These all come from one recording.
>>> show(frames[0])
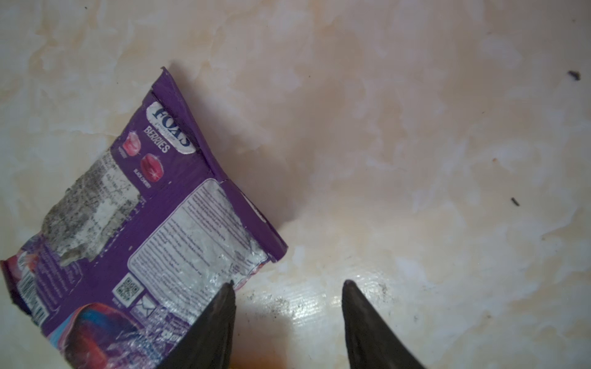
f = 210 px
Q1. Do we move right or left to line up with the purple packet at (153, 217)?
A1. Left.

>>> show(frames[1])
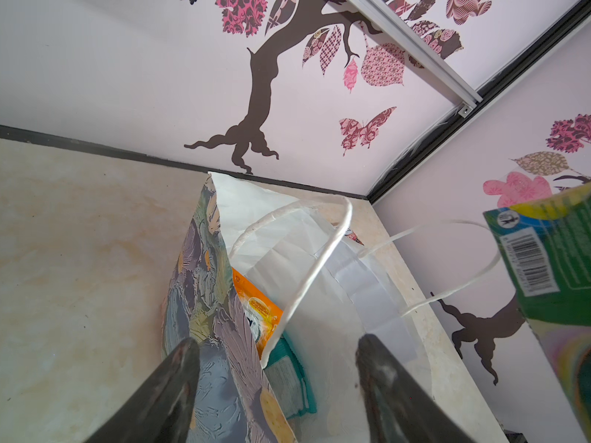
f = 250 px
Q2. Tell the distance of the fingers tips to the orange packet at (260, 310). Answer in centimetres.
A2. Approximately 17 cm.

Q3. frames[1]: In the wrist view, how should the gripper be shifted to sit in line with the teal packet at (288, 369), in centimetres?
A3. I'd say 2 cm to the right and 22 cm down.

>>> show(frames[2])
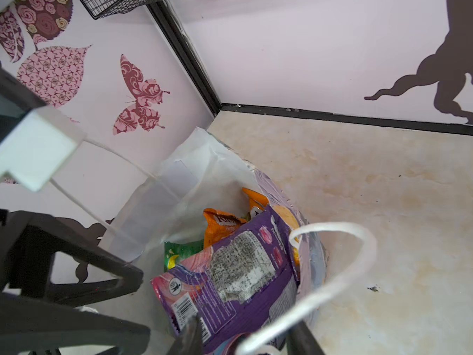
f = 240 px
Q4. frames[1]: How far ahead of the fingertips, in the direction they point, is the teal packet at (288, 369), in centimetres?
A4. 13 cm forward.

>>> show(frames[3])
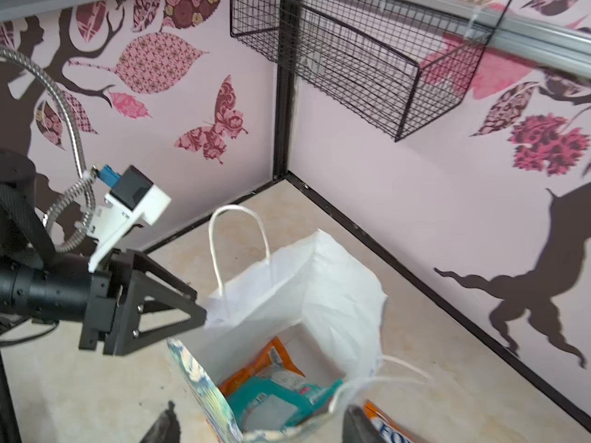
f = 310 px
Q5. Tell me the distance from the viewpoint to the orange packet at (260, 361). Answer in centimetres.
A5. About 52 cm.

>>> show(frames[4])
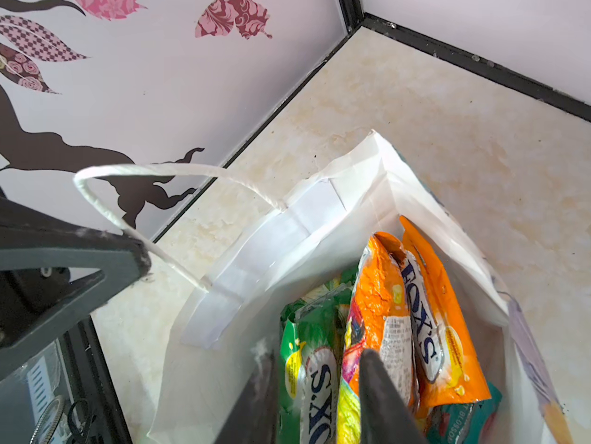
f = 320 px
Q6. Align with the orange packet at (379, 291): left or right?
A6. Easy: right.

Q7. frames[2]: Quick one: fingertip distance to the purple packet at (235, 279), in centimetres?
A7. roughly 12 cm

